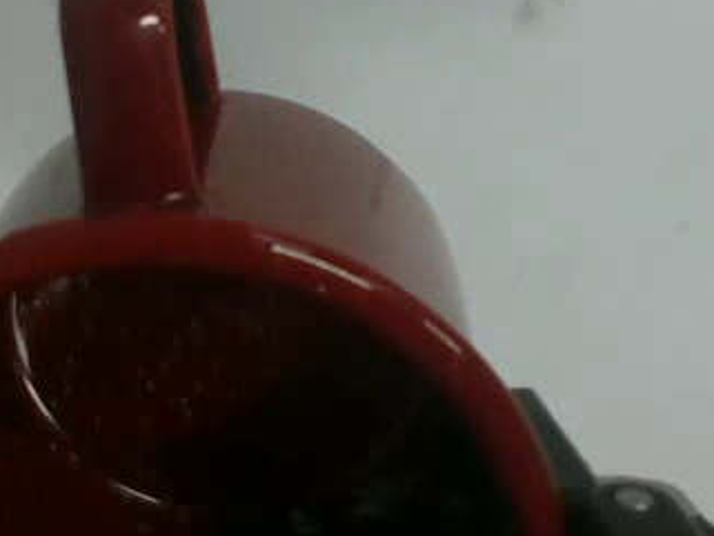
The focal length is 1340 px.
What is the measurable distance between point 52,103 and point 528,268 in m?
0.132

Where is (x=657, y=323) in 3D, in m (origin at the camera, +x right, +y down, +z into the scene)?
(0.075, 0.014, 0.347)

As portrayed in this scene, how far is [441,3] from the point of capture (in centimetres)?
34.8

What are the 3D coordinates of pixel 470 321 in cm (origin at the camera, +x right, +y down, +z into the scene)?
(2.9, 1.4, 34.9)

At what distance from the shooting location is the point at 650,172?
0.347 m

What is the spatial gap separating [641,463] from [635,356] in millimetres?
27

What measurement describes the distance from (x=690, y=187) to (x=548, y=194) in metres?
0.035

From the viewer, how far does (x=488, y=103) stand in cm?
34.8

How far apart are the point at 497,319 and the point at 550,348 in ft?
0.050

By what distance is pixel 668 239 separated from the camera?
13.65 inches

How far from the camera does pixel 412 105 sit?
349 millimetres

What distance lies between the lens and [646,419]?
348 mm

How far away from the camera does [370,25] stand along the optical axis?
0.349m

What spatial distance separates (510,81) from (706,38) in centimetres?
4.9

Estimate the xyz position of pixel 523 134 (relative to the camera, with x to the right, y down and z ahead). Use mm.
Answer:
(43, -34, 348)

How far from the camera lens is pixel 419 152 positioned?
34.9cm

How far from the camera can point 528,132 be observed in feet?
1.142
